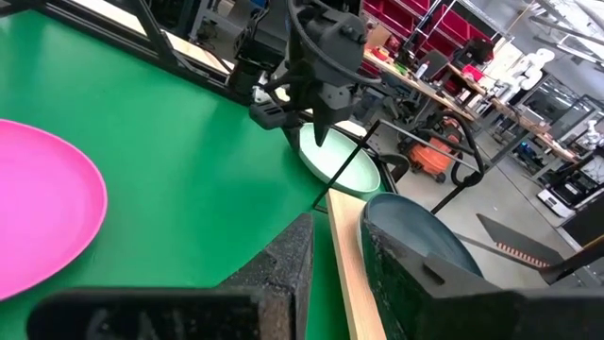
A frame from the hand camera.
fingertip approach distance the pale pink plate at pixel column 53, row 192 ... 0.157 m.
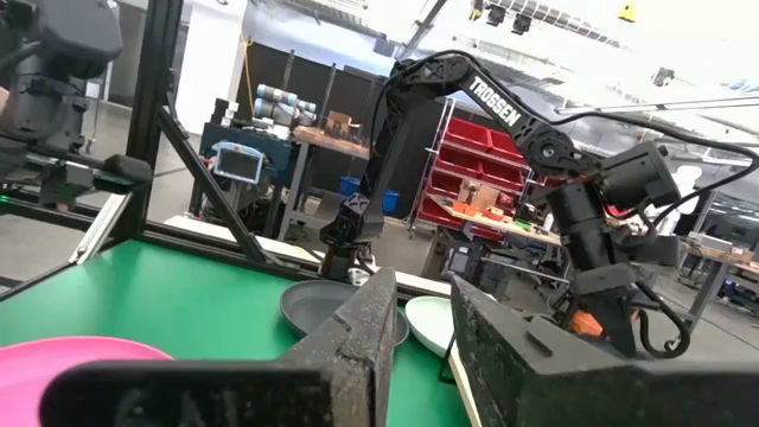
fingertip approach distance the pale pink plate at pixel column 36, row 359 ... 0.158 m.
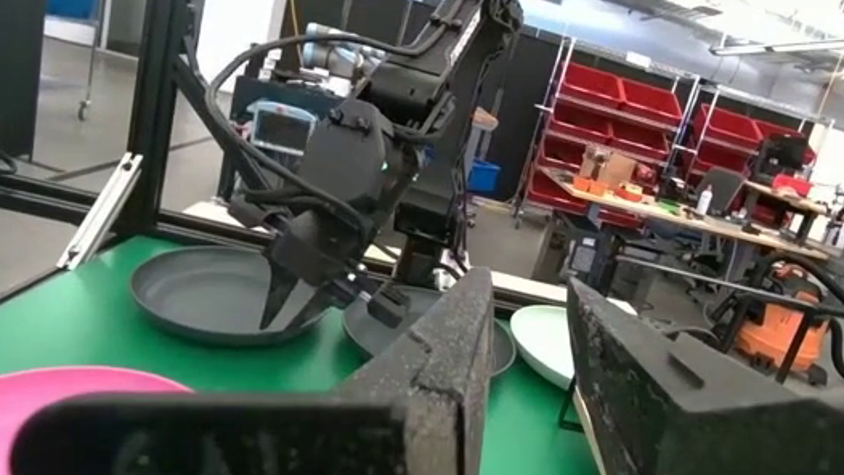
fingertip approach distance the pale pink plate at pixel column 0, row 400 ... 0.154 m.
